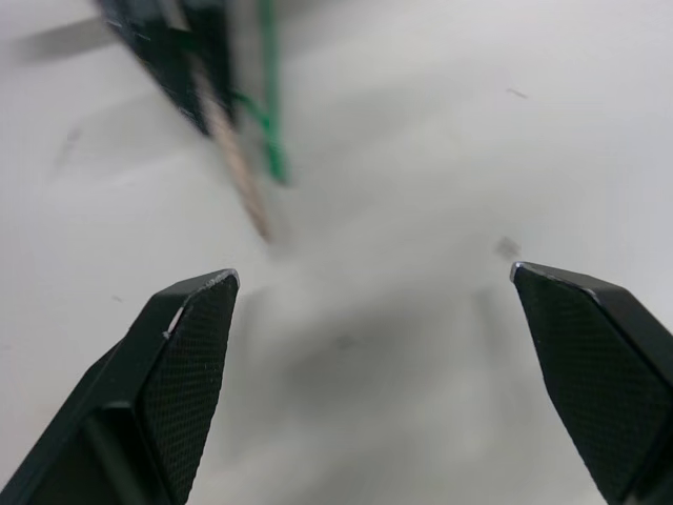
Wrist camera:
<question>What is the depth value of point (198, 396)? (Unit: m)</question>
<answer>approximately 0.076 m</answer>
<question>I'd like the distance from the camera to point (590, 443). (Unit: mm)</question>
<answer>approximately 73 mm</answer>
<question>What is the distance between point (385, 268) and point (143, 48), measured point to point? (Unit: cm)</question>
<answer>approximately 8.8 cm</answer>
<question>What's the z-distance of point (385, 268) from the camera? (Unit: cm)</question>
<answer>approximately 12.4 cm</answer>
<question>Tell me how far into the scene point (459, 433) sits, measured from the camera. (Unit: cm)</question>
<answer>approximately 10.4 cm</answer>
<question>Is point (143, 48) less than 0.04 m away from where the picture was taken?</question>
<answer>no</answer>
